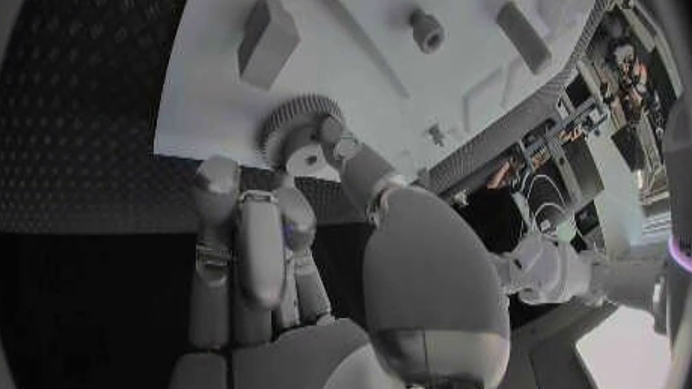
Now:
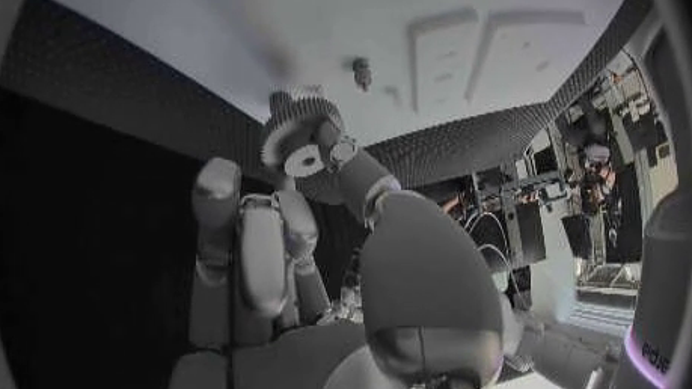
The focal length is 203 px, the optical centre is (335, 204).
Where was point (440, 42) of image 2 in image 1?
[482, 94]
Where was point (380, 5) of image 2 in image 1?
[447, 96]
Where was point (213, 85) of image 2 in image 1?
[337, 177]
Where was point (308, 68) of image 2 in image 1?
[401, 144]
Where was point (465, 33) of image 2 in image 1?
[496, 81]
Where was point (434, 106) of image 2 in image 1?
[480, 122]
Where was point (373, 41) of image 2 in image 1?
[441, 113]
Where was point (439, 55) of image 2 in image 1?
[482, 100]
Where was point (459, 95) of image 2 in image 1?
[496, 108]
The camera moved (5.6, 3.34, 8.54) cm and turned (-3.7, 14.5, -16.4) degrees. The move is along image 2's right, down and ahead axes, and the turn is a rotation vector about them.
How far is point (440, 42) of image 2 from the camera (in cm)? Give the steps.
In image 1: (482, 94)
Lens distortion: too large to triangulate
Depth ~ 12.5 cm
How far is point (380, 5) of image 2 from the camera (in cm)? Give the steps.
In image 1: (447, 96)
Lens distortion: too large to triangulate
Depth ~ 10.3 cm
